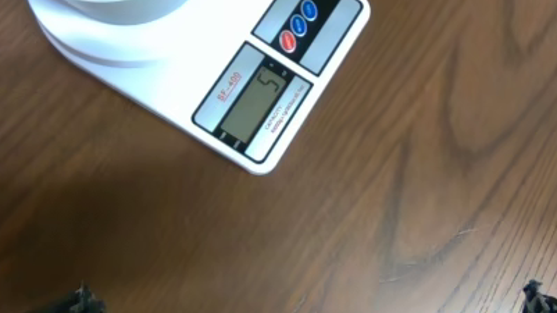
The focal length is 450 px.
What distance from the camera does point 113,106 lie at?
0.323 metres

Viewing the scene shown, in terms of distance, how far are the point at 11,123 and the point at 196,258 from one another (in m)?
0.157

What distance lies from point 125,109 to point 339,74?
0.153 metres

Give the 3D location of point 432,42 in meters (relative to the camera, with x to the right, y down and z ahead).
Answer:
(0.118, -0.087, 0.335)

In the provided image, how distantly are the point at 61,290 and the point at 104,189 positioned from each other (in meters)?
0.067

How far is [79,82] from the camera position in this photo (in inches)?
12.88

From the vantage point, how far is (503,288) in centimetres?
29.0

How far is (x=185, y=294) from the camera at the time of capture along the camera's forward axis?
0.957 ft

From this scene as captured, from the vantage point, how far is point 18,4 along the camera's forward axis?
0.342 metres

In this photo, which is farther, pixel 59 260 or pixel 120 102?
pixel 120 102

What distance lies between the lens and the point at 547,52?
0.333 metres

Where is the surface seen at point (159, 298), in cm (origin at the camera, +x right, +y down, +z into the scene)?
(-7.5, 9.0, 29.2)

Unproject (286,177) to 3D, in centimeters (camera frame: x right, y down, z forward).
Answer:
(0.6, 1.4, 31.0)

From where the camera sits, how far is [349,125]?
31.9cm

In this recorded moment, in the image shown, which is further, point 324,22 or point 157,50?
point 324,22

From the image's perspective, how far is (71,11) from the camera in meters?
0.293

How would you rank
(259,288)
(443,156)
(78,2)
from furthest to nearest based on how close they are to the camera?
(443,156), (259,288), (78,2)

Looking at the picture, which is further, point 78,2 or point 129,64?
point 129,64

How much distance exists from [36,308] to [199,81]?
174mm

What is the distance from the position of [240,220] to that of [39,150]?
0.470ft

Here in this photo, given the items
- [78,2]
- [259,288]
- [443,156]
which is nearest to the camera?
[78,2]

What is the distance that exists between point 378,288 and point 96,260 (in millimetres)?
183

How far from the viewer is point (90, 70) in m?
0.306
